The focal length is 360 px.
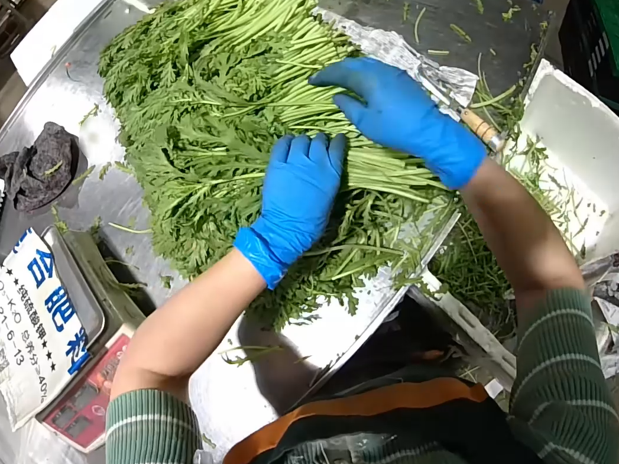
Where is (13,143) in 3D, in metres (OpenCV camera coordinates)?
(-0.826, -0.238, 0.747)

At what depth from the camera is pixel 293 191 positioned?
13.92 inches

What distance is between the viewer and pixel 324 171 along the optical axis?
360 mm

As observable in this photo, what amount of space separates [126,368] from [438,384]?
0.27 metres

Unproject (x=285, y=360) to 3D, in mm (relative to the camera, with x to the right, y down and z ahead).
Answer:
(-30, 194, 523)

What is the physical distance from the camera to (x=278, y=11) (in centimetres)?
41.3

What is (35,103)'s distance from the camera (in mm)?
793

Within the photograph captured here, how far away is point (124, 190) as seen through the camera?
648 millimetres

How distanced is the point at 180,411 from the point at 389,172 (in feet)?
1.04

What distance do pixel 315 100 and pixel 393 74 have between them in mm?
160

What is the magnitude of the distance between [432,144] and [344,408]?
0.22 meters

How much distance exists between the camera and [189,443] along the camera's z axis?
23.7cm

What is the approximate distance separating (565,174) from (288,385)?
88.9 cm

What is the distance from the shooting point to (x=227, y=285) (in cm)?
32.5

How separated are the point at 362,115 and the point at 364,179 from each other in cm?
10.8

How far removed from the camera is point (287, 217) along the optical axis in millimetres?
355

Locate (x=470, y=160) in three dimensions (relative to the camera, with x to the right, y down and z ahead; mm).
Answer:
(137, -55, 279)

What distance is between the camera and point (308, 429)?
0.24 metres
